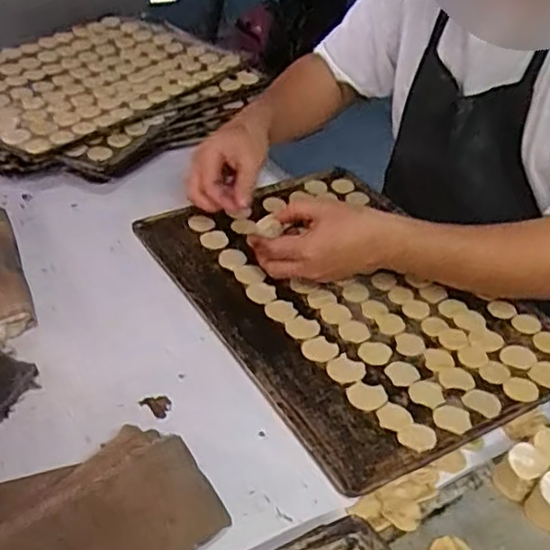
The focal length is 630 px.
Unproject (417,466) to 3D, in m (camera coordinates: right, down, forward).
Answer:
(0.122, 0.166, 0.531)

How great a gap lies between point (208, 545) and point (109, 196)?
0.524 meters

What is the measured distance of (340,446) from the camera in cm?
54.4

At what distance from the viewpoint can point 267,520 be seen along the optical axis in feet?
1.575

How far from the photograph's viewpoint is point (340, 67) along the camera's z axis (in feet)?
3.055

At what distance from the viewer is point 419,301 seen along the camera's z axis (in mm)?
722

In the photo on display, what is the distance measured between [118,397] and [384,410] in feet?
0.813

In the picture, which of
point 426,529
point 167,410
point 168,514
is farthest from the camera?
point 167,410

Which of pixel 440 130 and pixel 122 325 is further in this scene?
pixel 440 130

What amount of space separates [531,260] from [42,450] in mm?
501

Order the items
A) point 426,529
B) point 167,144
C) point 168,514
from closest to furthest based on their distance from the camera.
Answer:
point 168,514, point 426,529, point 167,144

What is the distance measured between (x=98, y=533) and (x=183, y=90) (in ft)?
2.352

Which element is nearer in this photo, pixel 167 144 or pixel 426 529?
pixel 426 529

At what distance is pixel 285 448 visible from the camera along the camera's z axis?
0.537 m

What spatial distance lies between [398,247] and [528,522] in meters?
0.288

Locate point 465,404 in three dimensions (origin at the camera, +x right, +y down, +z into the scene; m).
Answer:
(0.180, 0.124, 0.594)

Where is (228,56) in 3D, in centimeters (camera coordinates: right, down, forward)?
(-7.8, -34.7, 107.3)

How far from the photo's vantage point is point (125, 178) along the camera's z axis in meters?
0.868

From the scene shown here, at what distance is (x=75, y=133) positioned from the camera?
0.841 meters

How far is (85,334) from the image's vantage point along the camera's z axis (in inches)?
24.84

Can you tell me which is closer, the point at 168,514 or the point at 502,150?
the point at 168,514

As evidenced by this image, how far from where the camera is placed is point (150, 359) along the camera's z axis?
60.6cm

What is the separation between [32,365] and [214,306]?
19.9cm
